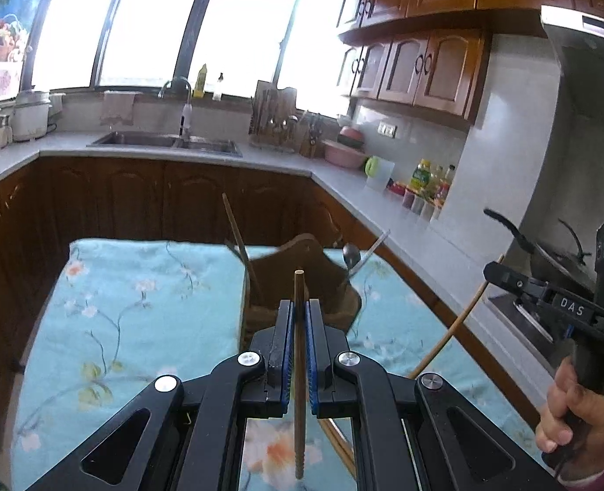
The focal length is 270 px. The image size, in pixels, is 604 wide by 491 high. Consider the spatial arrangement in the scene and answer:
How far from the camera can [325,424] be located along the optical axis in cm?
29.4

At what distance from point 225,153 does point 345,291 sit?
111.8cm

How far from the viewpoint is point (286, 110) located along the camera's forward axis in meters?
1.47

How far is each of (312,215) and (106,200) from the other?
1.01 metres

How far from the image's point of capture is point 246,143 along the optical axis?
161.8 cm

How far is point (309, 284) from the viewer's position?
1.202 feet

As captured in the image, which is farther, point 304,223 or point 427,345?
point 304,223

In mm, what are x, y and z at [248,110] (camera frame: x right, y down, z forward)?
(-343, -870, 1563)

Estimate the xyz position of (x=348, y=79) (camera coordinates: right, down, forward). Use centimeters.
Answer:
(30.5, -106.3, 148.5)

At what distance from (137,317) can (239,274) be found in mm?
227

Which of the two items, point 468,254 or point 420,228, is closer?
point 468,254

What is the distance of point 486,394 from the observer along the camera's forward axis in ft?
1.21

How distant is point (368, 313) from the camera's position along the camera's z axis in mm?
529

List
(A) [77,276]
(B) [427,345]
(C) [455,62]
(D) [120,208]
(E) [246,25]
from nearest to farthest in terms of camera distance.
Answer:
1. (A) [77,276]
2. (B) [427,345]
3. (C) [455,62]
4. (D) [120,208]
5. (E) [246,25]

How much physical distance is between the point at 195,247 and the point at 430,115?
1.16m

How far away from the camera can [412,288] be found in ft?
2.27

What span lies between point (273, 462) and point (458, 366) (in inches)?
15.48

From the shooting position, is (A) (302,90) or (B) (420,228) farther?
(A) (302,90)

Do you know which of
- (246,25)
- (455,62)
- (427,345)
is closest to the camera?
(427,345)

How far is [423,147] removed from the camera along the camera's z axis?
1304mm

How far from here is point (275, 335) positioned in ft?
0.31

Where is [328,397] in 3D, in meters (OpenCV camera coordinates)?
(0.007, 0.043, 0.067)

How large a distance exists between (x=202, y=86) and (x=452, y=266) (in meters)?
1.62
